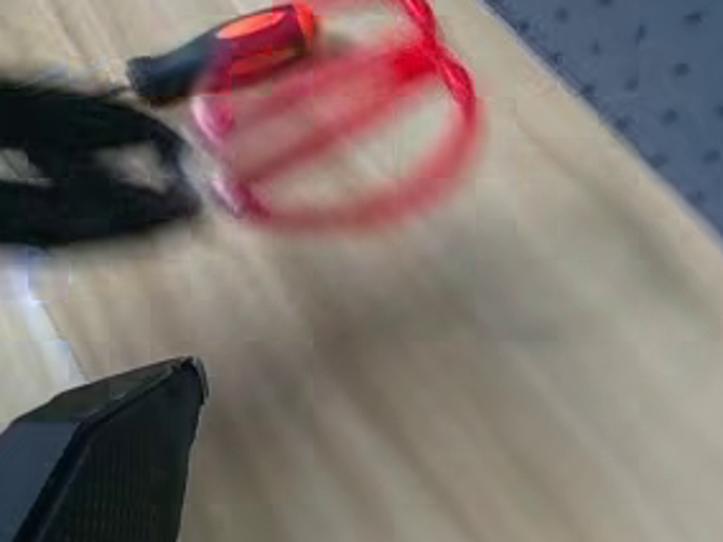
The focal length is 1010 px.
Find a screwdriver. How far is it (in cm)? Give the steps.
Pixel: (240, 52)
Opposite edges: (133, 86), (317, 25)
Size in the image = sqrt((317 - 133)^2 + (86 - 25)^2) = 194 px
Physical size ≈ 8.3 cm
Distance = focal length * physical size / size in the image = 1010 * 8.3 / 194 = 43.2 cm
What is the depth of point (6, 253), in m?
0.258
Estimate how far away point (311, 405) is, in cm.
35.2
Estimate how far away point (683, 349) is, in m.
0.366
